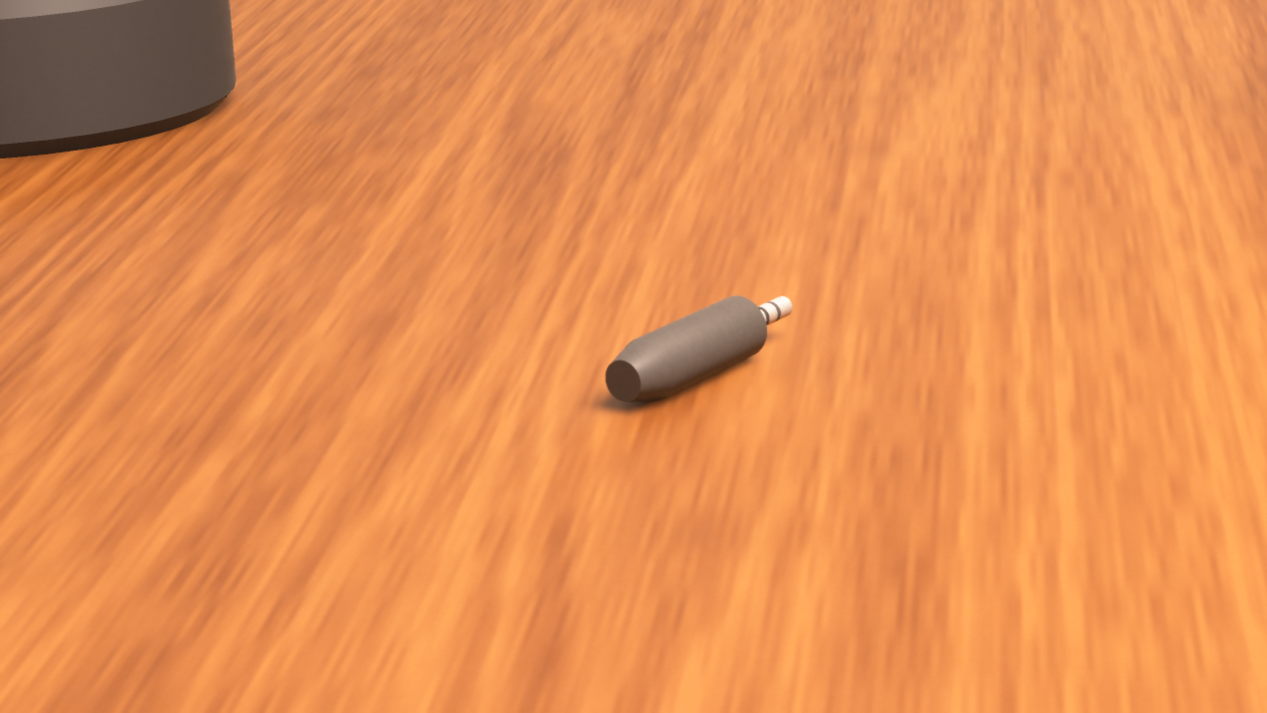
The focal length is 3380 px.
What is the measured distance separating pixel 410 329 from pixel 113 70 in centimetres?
17.7

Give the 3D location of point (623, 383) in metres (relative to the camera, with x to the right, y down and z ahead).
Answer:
(-0.002, 0.004, 0.527)

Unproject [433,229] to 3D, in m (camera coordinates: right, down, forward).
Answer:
(-0.039, -0.025, 0.651)

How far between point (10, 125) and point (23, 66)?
1.3 centimetres

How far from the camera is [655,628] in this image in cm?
43.7

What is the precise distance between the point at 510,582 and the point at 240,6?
0.469 metres

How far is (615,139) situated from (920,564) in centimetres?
27.8

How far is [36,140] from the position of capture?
0.728 m

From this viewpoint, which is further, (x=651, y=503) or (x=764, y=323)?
(x=764, y=323)

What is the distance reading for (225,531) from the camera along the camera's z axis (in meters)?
0.483

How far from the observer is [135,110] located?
737 millimetres

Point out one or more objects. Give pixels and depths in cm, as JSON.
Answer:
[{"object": "plug", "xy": [692, 349], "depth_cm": 53.4}]

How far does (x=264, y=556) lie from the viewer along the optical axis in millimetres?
472

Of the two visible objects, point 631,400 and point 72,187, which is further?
point 72,187

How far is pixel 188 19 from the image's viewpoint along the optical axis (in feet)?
2.449

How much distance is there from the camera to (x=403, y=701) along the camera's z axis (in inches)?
16.42

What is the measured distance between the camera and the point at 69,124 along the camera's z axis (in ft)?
2.394

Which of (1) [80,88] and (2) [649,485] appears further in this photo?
(1) [80,88]
